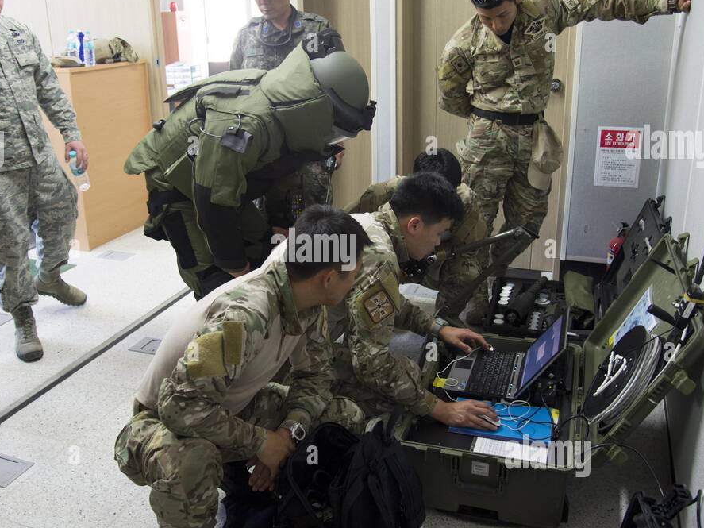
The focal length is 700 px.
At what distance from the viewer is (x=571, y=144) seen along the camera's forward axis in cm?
345

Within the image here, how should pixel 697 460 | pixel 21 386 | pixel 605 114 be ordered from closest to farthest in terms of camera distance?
pixel 697 460
pixel 21 386
pixel 605 114

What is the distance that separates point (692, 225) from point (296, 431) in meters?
1.38

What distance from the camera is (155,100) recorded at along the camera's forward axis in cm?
475

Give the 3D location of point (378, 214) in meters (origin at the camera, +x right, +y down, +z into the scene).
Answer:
(0.09, -0.16, 2.34)

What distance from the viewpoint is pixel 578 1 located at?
9.71 feet

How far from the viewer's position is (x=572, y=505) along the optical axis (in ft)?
6.79

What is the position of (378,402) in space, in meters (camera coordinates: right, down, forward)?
(0.08, 0.44, 2.21)

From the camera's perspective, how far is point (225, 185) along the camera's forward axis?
2.40 m

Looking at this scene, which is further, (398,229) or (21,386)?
(21,386)

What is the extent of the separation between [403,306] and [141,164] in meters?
1.17

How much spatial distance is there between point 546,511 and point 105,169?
11.7ft

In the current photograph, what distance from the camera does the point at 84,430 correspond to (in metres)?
2.46

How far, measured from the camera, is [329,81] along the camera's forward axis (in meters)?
2.45

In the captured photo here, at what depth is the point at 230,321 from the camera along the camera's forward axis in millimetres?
1556

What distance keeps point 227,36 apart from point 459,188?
695cm

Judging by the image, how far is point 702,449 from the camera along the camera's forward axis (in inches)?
66.9

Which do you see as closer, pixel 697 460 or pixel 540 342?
pixel 697 460

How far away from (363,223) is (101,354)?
1.51 metres

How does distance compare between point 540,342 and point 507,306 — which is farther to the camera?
point 507,306

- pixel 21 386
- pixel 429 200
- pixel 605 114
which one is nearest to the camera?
pixel 429 200

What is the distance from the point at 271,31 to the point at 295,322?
2310mm

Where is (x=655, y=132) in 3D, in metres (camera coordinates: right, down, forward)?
(1.40, -0.60, 3.34)
